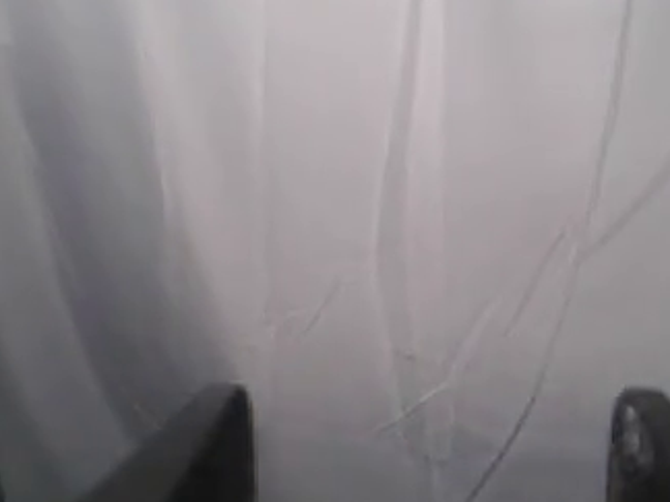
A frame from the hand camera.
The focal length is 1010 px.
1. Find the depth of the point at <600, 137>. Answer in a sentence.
That's 78.5 centimetres.
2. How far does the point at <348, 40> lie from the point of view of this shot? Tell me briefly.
79.2 centimetres from the camera.
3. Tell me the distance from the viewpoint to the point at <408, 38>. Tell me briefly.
Around 78.6 centimetres.
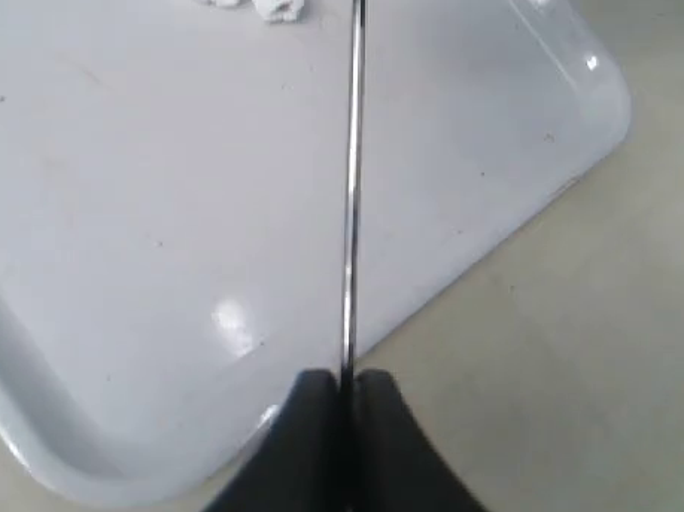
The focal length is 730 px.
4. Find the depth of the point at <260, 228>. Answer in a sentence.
That's 22.3 centimetres.
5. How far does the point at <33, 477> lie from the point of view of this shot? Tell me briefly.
17.3 centimetres from the camera.
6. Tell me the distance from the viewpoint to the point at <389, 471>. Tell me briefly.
Around 8.6 centimetres.
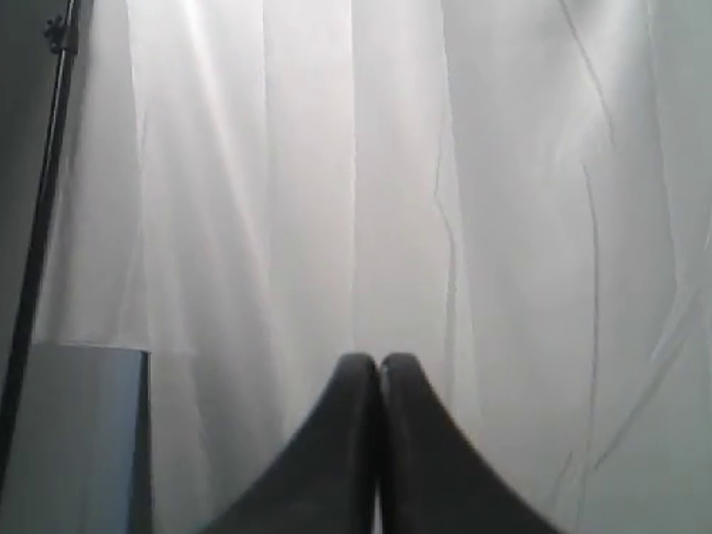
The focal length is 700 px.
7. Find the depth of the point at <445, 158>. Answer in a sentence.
That's 83.7 centimetres.
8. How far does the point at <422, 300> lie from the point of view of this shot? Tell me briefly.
83.3 centimetres from the camera.
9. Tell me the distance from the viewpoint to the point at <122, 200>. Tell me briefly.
Around 90.2 centimetres.
